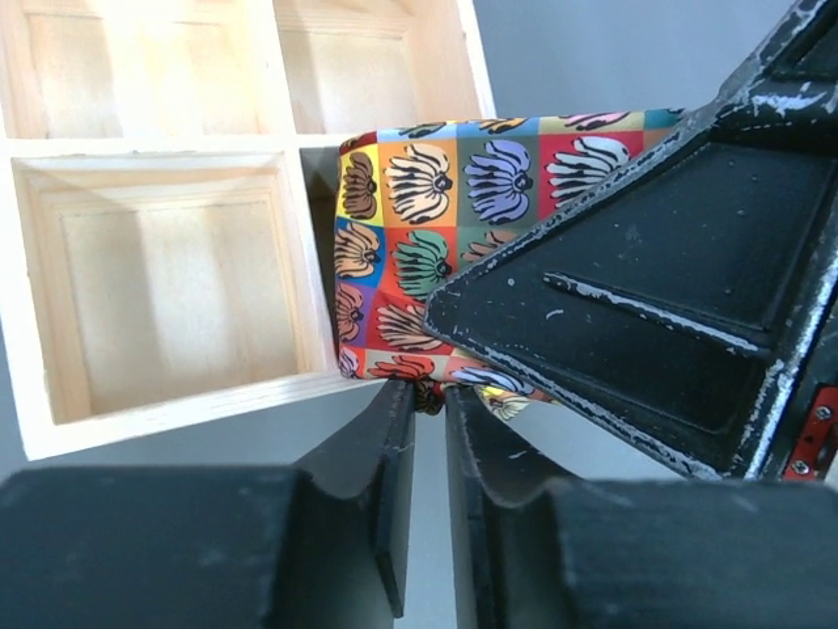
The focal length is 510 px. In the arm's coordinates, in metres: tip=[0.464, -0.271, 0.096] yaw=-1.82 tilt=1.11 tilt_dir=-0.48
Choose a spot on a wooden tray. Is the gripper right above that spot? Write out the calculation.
Wooden tray: pixel (170, 406)
Going straight down, the gripper lands at: (428, 381)
Error right in the picture ≈ -0.068 m
Error up in the picture ≈ -0.007 m
Picture right, in the arm's axes = (cos(yaw), sin(yaw)) = (cos(-1.82), sin(-1.82)) = (-0.247, -0.969)
Picture up, in the arm's axes = (-sin(yaw), cos(yaw)) = (0.969, -0.247)
Move = error right × picture right + error up × picture up = -0.068 × (-0.247, -0.969) + (-0.007) × (0.969, -0.247) = (0.010, 0.068) m
New position = tip + move = (0.464, -0.271) + (0.010, 0.068) = (0.474, -0.203) m
Length of the move = √(0.010² + 0.068²) = 0.069 m
Lined up (within 0.02 m)? 0.069 ≥ 0.02, so no
